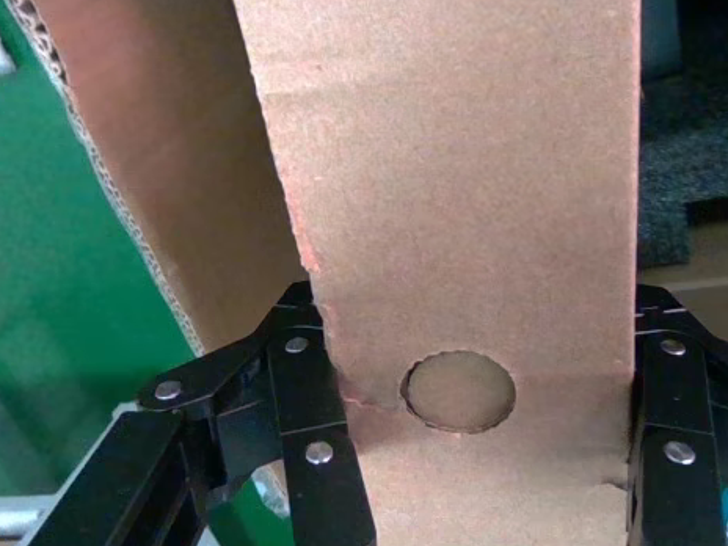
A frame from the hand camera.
Find the distance between the small box @ 446,127 and the camera. Measure in meters.
=> 0.10 m.
Is the spot at pixel 149,41 nearer the camera than the spot at pixel 480,173 is?
=> No.
Relative to the spot at pixel 485,371, how far back does the spot at pixel 124,284 sit in meters?
=> 1.34 m.
what is distance between the small box @ 446,127 and the spot at pixel 480,173
Measure in meters.
=> 0.01 m.
I'd like the distance from the camera to the spot at pixel 570,154. Measure in meters.
=> 0.10 m.
How far away from the viewer does the spot at pixel 113,319 sit in meters?
=> 1.54 m.
In three-dimensional space, how far apart are the spot at pixel 485,371 and the spot at pixel 570,154 in meters?
=> 0.04 m.
